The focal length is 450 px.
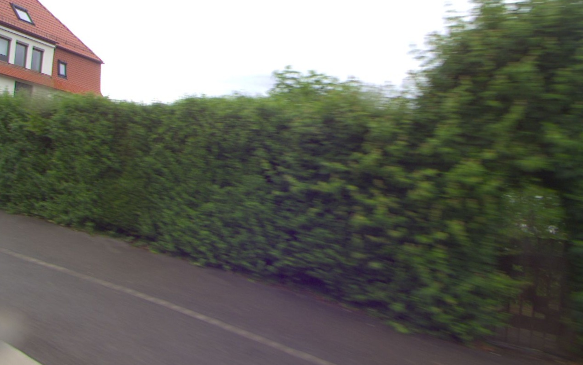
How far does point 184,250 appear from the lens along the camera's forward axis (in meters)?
6.80

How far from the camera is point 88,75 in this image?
3427 cm

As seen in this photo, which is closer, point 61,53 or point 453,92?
point 453,92

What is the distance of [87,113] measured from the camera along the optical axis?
7.64 meters

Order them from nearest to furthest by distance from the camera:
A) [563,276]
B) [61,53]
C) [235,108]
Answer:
[563,276] → [235,108] → [61,53]

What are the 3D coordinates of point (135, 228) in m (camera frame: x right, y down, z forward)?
(-2.57, 0.72, 7.29)

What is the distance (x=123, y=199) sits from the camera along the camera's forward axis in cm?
733

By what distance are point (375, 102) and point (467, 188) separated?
147 cm

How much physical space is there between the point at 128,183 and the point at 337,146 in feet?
11.8

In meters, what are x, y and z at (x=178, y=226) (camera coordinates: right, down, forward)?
(-1.72, 0.65, 6.75)

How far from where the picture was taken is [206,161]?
6.61 metres

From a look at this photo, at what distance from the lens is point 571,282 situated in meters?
5.37

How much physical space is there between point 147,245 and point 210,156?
1836mm

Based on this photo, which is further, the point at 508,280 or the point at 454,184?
the point at 508,280

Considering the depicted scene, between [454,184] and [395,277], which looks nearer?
[454,184]

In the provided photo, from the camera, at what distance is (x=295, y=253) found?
5998 millimetres

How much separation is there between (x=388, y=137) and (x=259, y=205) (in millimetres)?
1898

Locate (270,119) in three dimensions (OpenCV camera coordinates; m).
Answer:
(-0.30, -0.84, 6.27)

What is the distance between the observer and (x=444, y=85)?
5379mm

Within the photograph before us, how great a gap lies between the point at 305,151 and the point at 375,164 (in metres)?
1.01

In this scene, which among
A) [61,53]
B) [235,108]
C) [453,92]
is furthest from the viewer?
[61,53]

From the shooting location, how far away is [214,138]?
657 centimetres

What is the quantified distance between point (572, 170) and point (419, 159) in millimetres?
1484
